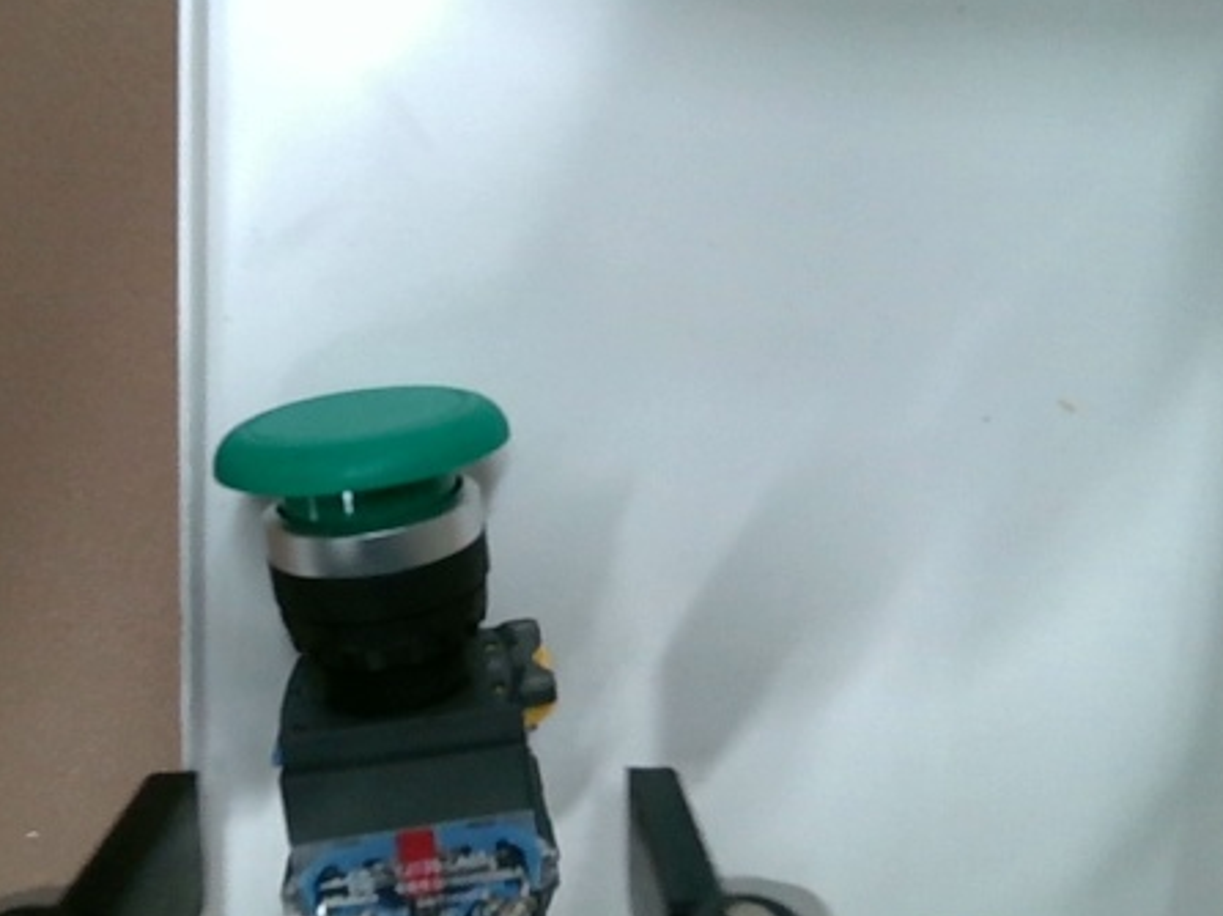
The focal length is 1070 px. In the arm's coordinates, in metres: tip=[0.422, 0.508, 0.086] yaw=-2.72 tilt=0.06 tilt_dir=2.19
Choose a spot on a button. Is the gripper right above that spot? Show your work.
Button: pixel (396, 673)
Spot straight below the gripper: (411, 813)
Error right in the image ≈ -0.002 m
Error up in the image ≈ 0.023 m
Image right, in the arm's axes = (cos(yaw), sin(yaw)) = (cos(-2.72), sin(-2.72)) = (-0.912, -0.409)
Image up, in the arm's axes = (-sin(yaw), cos(yaw)) = (0.409, -0.912)
Move = error right × image right + error up × image up = -0.002 × (-0.912, -0.409) + 0.023 × (0.409, -0.912) = (0.011, -0.020) m
Goal = tip + move = (0.422, 0.508) + (0.011, -0.020) = (0.433, 0.488) m
Length of the move = √(0.011² + (-0.020)²) = 0.023 m
Lined up (within 0.02 m)? 0.023 ≥ 0.02, so no
